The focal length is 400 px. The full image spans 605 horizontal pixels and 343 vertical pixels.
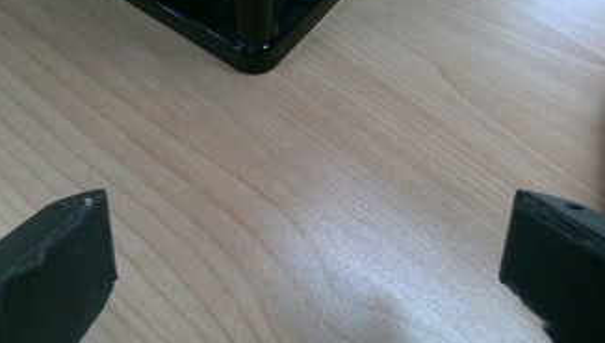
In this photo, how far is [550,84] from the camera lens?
7.32 inches

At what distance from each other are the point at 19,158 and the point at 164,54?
7.5 cm

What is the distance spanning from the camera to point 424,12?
202 mm

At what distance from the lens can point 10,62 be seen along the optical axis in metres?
0.17

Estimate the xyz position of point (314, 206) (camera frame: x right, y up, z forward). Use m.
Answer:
(0.004, -0.013, 0.154)

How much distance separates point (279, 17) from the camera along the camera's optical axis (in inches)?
6.97

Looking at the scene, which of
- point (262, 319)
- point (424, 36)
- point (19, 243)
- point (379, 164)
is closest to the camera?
point (19, 243)

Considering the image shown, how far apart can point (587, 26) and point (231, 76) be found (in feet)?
0.56

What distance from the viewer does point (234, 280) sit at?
14.0 cm

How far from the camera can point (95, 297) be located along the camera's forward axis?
73 mm

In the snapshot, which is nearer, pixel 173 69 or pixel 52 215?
pixel 52 215

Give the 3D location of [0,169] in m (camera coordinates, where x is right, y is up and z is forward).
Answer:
(-0.121, 0.001, 0.152)

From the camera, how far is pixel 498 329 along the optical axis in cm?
13.9

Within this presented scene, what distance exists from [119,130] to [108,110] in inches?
0.48

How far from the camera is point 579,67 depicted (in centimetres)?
19.1

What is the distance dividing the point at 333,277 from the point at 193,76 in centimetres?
10.4

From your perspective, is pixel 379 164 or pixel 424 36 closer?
pixel 379 164

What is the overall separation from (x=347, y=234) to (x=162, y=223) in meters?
0.07

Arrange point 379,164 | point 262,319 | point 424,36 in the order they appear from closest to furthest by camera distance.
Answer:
point 262,319
point 379,164
point 424,36

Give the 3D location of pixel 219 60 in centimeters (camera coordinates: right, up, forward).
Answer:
(-3.8, 5.0, 18.2)

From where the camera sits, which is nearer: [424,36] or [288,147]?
[288,147]

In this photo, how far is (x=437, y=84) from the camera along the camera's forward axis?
182 mm

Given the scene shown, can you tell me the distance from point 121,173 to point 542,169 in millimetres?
167
